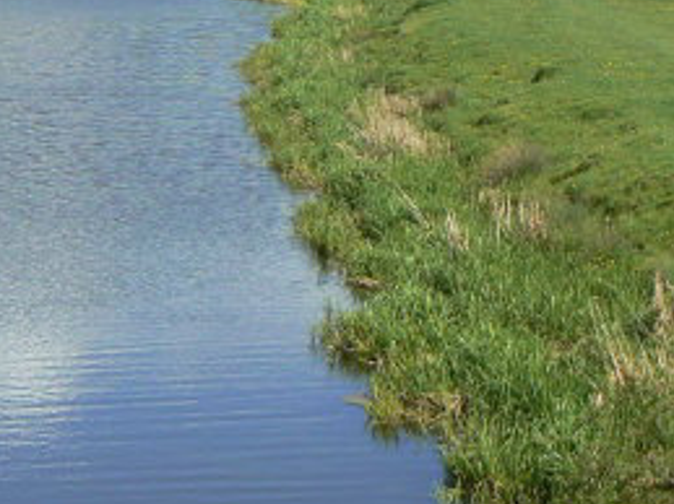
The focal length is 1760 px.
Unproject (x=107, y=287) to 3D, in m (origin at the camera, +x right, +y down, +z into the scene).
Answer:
(-3.34, 0.50, 26.52)

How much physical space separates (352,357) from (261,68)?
82.4 ft

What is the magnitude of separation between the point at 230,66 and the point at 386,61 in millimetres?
5753

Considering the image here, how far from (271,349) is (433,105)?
14.8 metres

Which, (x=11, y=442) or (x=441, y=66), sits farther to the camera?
(x=441, y=66)

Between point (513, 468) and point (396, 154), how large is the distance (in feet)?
50.2

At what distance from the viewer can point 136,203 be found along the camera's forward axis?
32.1 meters

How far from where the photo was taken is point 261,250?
2893 centimetres

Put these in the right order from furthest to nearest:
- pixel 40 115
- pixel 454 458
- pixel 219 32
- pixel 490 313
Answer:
pixel 219 32, pixel 40 115, pixel 490 313, pixel 454 458

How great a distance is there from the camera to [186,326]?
80.7 feet

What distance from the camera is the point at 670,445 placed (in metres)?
18.3

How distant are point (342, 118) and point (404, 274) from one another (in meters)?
12.8

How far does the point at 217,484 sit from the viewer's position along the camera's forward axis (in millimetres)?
18720

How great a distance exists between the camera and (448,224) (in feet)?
87.2

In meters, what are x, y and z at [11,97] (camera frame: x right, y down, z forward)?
(-7.84, -3.78, 43.62)

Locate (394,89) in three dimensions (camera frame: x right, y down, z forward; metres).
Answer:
(1.32, -3.80, 41.15)

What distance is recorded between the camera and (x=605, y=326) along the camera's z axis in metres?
21.5

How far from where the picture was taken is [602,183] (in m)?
27.8

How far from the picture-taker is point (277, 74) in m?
45.1

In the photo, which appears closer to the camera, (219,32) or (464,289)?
(464,289)

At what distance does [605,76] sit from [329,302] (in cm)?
1273

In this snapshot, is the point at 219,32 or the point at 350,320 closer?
the point at 350,320

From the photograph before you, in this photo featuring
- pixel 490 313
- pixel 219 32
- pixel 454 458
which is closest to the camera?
pixel 454 458
